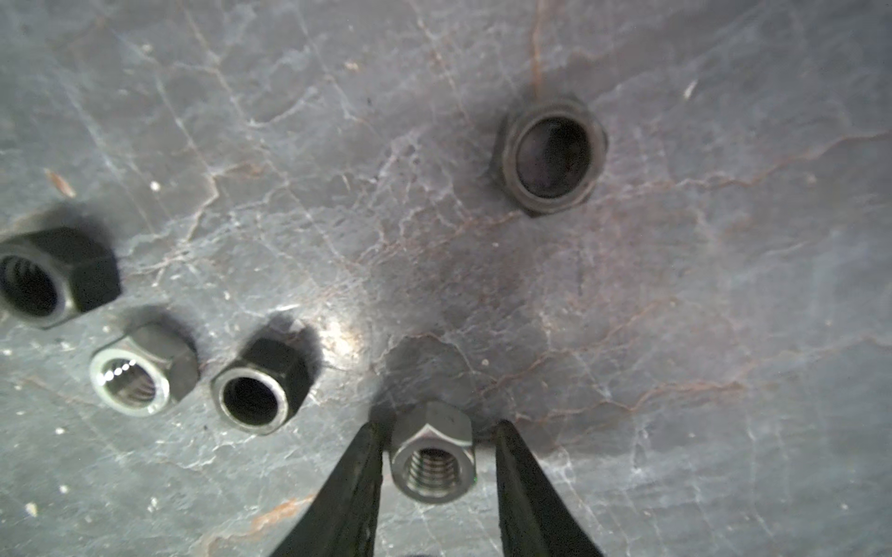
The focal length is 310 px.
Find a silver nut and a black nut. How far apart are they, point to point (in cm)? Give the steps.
Silver nut: pixel (144, 370), depth ~ 8.8 cm
Black nut: pixel (75, 271), depth ~ 7.5 cm
Difference across the image ~ 2.7 cm
Depth difference = 8.8 - 7.5 = 1.3 cm
Total distance = sqrt(difference across the image**2 + depth difference**2) = sqrt(2.7**2 + 1.3**2) = 3.0 cm
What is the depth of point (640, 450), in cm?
9.7
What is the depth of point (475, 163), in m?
0.073
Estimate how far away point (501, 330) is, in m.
0.086
